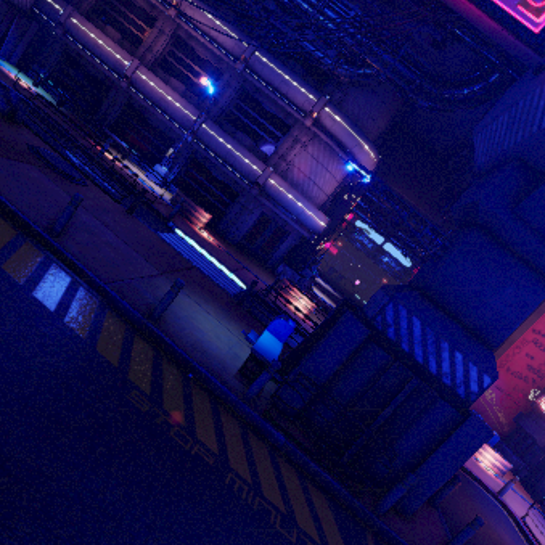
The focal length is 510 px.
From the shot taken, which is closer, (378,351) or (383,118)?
(378,351)

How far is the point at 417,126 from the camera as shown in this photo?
34.6m

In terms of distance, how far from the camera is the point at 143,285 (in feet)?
40.9

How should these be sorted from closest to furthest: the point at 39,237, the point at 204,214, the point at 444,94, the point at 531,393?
the point at 39,237, the point at 444,94, the point at 204,214, the point at 531,393

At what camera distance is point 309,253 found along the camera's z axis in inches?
1499

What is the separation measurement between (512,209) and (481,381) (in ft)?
12.4

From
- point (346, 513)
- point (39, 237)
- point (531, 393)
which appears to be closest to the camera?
point (346, 513)

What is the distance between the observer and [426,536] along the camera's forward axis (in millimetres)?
11386

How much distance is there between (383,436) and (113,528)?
7.55m

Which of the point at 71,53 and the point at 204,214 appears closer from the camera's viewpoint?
the point at 204,214

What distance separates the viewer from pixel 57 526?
4.76 m

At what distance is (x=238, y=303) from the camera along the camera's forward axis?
17.8 m

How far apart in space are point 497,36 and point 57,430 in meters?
10.0

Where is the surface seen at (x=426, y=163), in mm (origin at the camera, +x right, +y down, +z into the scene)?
(10337, -7285, 36847)

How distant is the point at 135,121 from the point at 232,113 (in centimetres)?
589

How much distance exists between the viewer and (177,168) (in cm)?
3051

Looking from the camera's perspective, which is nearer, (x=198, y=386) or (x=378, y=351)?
(x=198, y=386)

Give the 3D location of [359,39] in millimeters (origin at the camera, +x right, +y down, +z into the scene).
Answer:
(3323, -9143, 21583)

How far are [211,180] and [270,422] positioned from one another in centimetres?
2217

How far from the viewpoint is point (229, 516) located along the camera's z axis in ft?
22.9

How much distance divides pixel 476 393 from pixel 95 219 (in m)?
10.8

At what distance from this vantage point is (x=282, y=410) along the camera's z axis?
10.6 metres

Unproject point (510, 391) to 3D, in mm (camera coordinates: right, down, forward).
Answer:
(15591, 8021, 35009)
